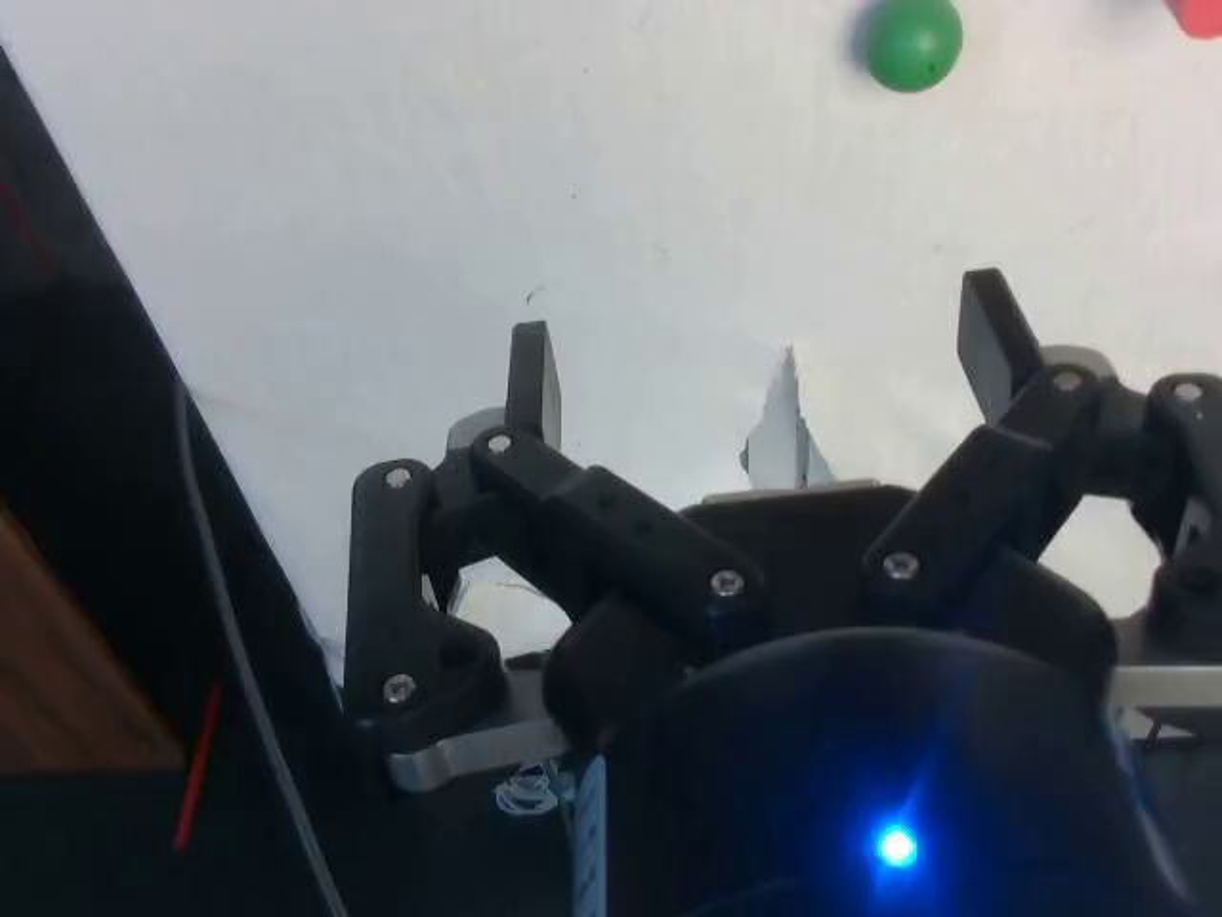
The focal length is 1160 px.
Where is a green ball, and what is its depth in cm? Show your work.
Pixel: (913, 42)
Endpoints: (867, 45), (961, 45)
Size in the image = 961 − 867 = 94 px
True size ≈ 4.0 cm
Distance from the camera = focal length × true size / size in the image = 1160 × 4.0 / 94 = 49.4 cm
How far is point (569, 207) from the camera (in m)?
0.62
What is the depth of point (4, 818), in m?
1.11
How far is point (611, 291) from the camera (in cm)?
66.0
